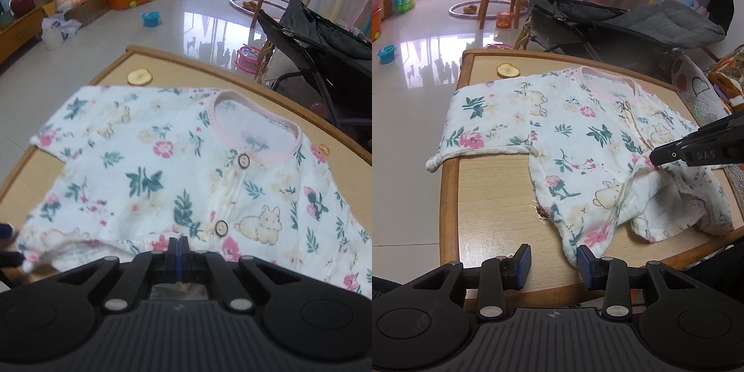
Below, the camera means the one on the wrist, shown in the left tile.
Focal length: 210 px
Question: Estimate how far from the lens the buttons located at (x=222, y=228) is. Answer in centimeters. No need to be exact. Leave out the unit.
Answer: 19

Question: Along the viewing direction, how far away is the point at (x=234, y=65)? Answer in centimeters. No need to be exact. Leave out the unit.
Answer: 103

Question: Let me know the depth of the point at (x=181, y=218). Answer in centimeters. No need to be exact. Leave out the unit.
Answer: 20

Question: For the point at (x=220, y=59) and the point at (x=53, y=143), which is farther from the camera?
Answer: point at (x=220, y=59)

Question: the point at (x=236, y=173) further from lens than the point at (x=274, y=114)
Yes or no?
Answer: no

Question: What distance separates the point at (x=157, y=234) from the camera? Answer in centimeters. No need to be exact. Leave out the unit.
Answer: 19

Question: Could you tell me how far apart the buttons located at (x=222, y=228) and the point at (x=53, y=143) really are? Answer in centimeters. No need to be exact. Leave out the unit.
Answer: 22

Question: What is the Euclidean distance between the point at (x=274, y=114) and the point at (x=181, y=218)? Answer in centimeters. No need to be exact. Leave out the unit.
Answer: 18

